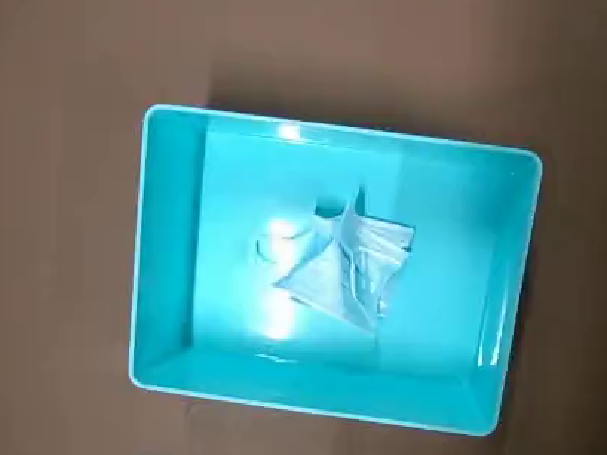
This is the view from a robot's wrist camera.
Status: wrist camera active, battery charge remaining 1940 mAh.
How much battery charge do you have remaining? 1940 mAh
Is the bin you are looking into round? No, it's rectangular.
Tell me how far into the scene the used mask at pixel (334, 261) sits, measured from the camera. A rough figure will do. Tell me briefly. I'd say 52 centimeters.
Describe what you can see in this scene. A turquoise rectangular bin sits on a plain brown surface, seen from above. Inside it lies a crumpled light-blue item that looks like a disposable face mask with a thin loop at one side. Bright reflections of light show on the bin's glossy inside.
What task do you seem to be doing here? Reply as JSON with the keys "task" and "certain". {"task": "picking up a crumpled item from a bin or dropping it in", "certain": false}
